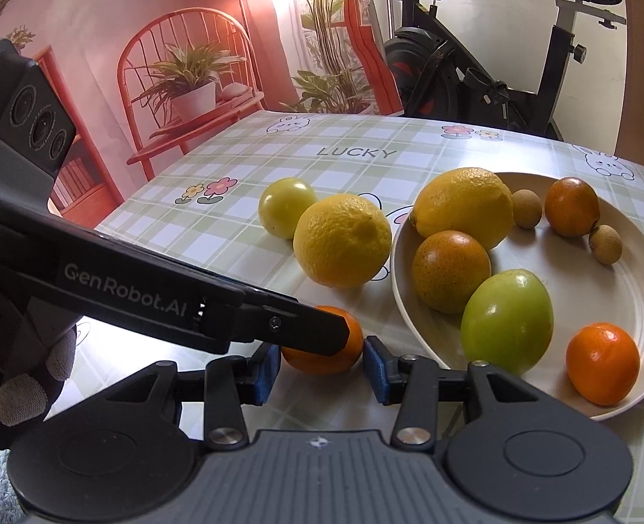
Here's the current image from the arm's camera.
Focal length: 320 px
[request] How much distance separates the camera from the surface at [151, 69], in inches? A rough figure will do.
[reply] Its depth is about 25 in.
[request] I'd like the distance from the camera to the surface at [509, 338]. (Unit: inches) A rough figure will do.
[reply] About 4 in from the camera.
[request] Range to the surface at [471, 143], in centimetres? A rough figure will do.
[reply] The camera is 32 cm from the surface at [471, 143].
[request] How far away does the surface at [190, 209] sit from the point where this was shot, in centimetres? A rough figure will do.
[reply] The surface at [190, 209] sits about 33 cm away.
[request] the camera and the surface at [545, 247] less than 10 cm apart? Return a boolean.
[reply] False
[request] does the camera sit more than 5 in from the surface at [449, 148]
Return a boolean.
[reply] True
